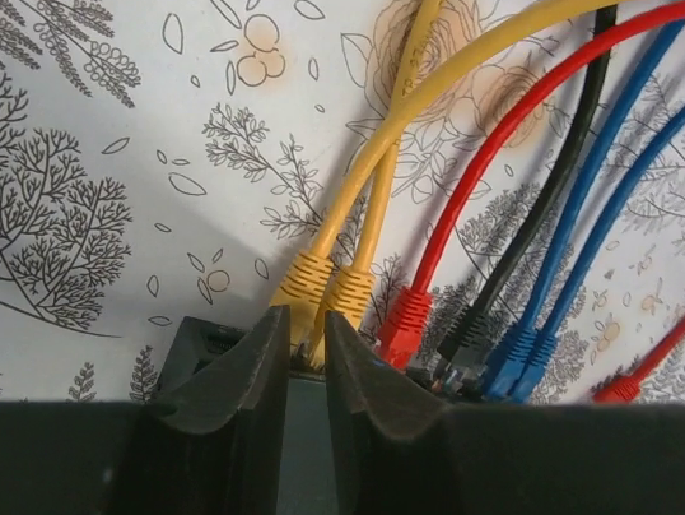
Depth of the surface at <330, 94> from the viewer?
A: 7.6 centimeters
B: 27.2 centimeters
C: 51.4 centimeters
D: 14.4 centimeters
D: 14.4 centimeters
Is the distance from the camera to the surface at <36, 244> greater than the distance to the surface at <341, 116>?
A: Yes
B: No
B: No
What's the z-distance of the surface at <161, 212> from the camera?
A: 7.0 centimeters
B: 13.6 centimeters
B: 13.6 centimeters
